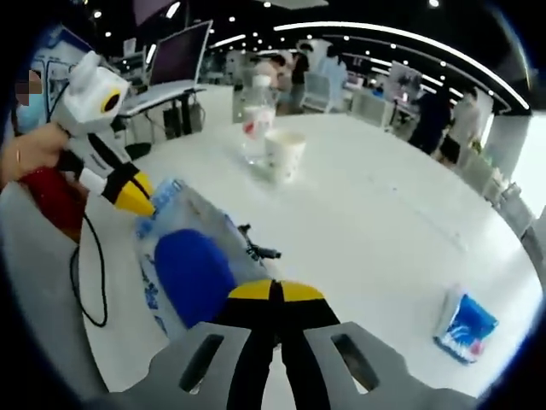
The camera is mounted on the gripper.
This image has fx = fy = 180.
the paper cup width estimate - 6 cm
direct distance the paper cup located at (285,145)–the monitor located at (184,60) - 51 cm
